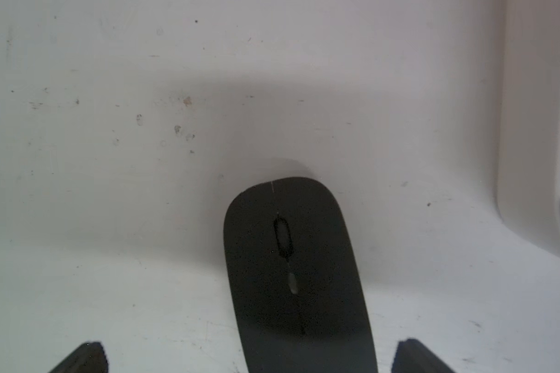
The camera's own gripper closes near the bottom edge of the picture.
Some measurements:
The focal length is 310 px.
What lateral correction lines the TCP up with the black mouse near column 294, row 282? Give it in centimeters.
1.8 right

Camera-to-black mouse near column 294, row 282 range? Give it in centimeters. Number only.
13.5

